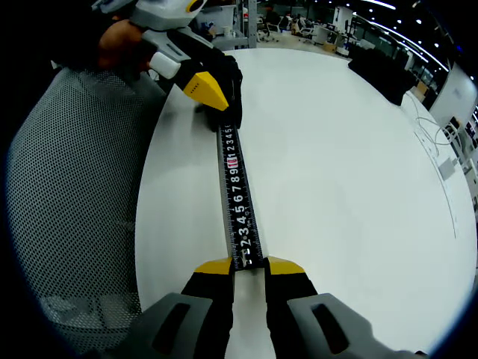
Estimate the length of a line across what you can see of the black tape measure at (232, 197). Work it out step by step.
Real size ~ 2.5 cm
Opposite edges: (222, 199), (250, 194)
Apparent size = sqrt((250 - 222)**2 + (199 - 194)**2) = 28 px
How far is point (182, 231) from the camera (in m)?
0.139
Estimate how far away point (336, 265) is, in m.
0.117
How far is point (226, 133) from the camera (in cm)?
17.7
